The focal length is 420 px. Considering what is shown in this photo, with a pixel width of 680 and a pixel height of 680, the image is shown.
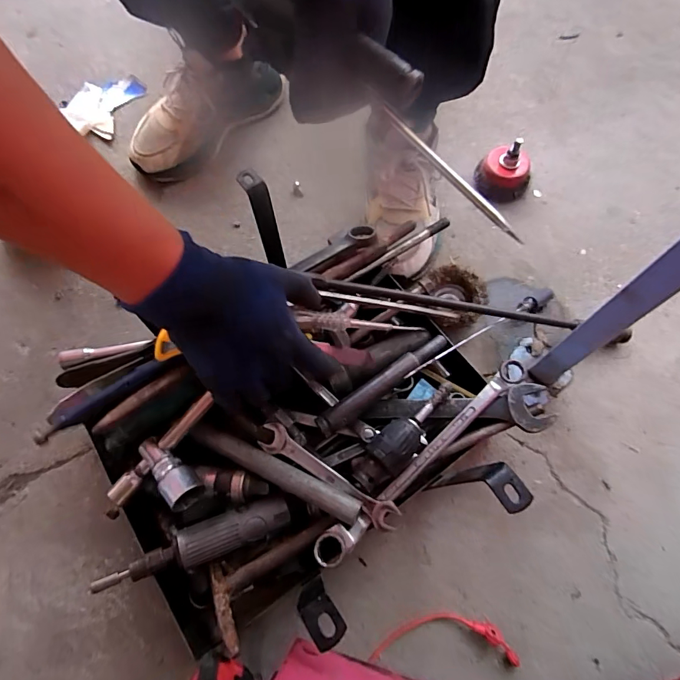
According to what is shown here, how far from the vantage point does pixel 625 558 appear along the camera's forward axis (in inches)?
14.76

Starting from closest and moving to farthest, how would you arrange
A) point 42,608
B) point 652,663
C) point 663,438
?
point 652,663 < point 42,608 < point 663,438

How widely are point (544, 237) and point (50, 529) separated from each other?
2.117 ft

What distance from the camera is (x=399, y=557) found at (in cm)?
39.2

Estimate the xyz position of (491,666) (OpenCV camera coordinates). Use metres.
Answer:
(0.125, 0.271, 0.348)

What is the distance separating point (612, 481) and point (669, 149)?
48.3 cm

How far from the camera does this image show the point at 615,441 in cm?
42.5

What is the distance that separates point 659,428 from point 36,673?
0.62 m

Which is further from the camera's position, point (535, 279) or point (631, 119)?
point (631, 119)

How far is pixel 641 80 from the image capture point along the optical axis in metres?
0.63

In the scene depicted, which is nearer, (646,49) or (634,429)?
(634,429)

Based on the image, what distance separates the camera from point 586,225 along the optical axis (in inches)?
21.55

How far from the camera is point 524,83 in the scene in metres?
0.64

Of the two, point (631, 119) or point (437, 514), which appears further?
point (631, 119)

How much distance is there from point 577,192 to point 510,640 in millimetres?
536

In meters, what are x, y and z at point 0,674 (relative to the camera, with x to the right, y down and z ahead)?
(-0.290, 0.286, 0.359)

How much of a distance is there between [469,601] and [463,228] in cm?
41.9

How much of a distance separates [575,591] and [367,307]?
12.52 inches

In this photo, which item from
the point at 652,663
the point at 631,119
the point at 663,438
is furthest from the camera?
the point at 631,119

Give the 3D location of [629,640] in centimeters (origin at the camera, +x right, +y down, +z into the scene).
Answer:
(24.2, 25.1, 35.1)

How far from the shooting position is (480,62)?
0.41 metres

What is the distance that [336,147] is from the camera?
604 mm

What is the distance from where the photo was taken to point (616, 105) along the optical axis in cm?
61.6
